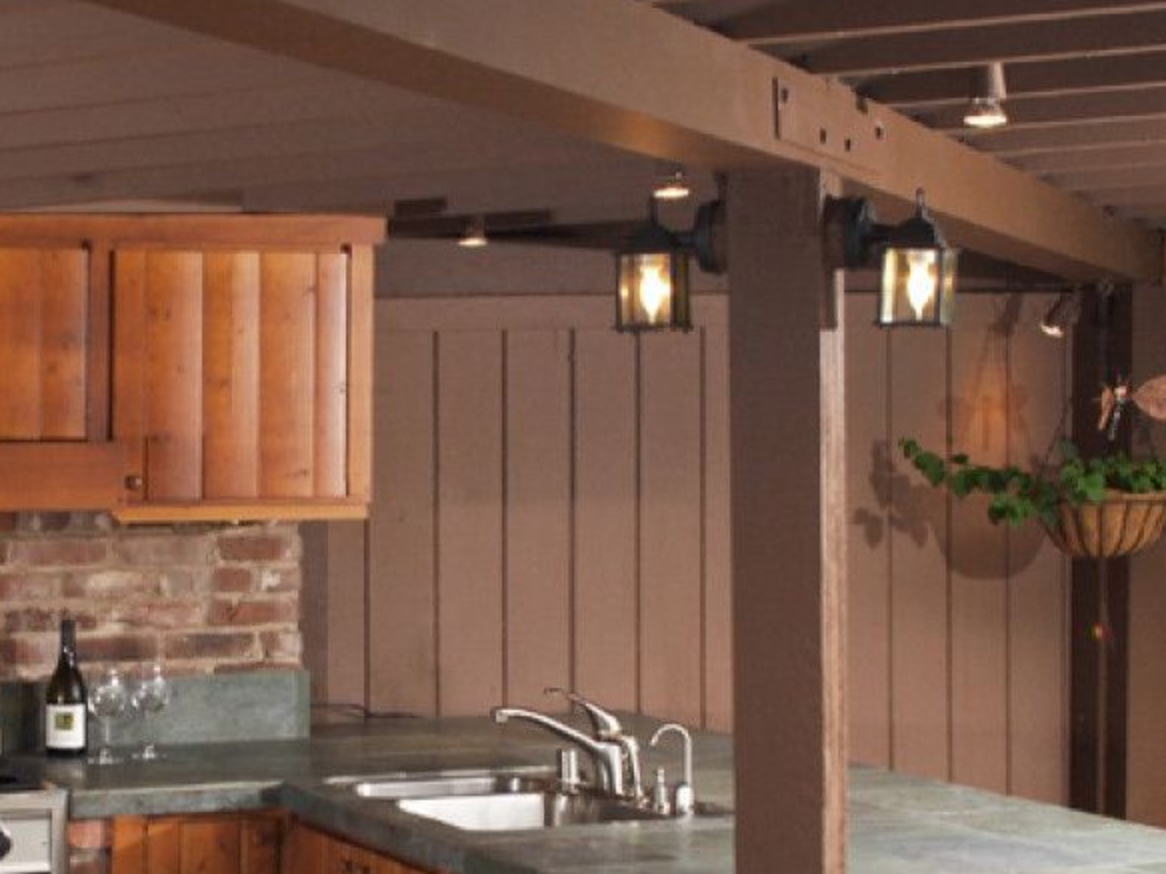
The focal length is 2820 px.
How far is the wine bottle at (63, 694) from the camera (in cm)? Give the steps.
Edges: (66, 616), (65, 756)
Real size ≈ 30.8 cm
Apparent size = √((66 − 65)² + (756 − 616)²) = 140 px
Distance = focal length × real size / apparent size = 2820 × 30.8 / 140 = 620.4 cm
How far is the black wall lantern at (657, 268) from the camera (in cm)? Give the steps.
Edges: (652, 217), (652, 333)
Real size ≈ 19.5 cm
Apparent size = 333 − 217 = 116 px
Distance = focal length × real size / apparent size = 2820 × 19.5 / 116 = 474.1 cm
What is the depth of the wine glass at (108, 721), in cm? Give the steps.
Edges: (112, 667), (111, 764)
Real size ≈ 21.6 cm
Apparent size = √((112 − 111)² + (764 − 667)²) = 97 px
Distance = focal length × real size / apparent size = 2820 × 21.6 / 97 = 628.0 cm
